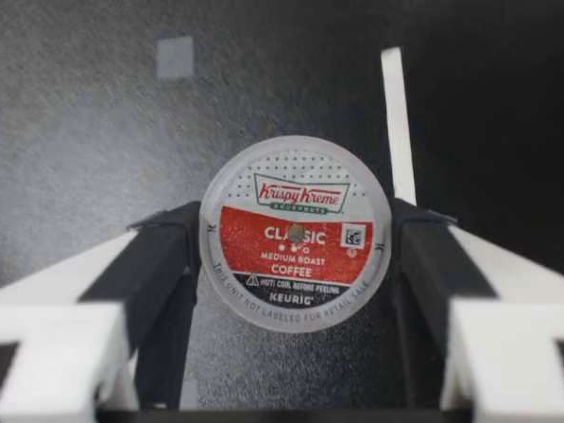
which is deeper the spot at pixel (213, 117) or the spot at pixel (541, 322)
The spot at pixel (213, 117)
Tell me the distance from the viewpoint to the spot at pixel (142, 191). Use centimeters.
28.8cm
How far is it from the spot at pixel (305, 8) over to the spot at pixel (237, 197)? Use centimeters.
20.8cm
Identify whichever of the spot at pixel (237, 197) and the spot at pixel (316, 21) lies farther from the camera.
The spot at pixel (316, 21)
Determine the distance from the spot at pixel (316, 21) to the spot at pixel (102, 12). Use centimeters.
11.4cm
